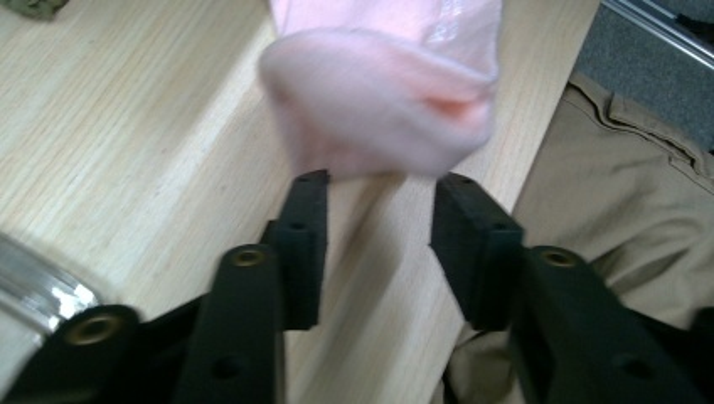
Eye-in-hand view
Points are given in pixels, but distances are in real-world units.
Prompt: what is distance between the point at x=502, y=293 and the point at x=307, y=364
Tell me briefly.
Response: 7.0 cm

Prompt: Report the depth value at the point at x=307, y=364. Tell me briefly.
Response: Its depth is about 11.9 cm.

Prompt: From this vantage point, how far off is the point at x=47, y=113? Tell me briefly.
Response: It's roughly 12.2 cm from the lens.

Prompt: Which object has the greater depth, the point at x=502, y=293 or the point at x=143, y=243? Tell me briefly.
Response: The farther one is the point at x=143, y=243.

Prompt: between the point at x=418, y=71 and the point at x=277, y=154 which is further from camera
Tell me briefly.
Response: I think the point at x=277, y=154.

Prompt: Estimate depth: the point at x=654, y=335. Tell me briefly.
Response: Roughly 6.2 cm from the viewpoint.

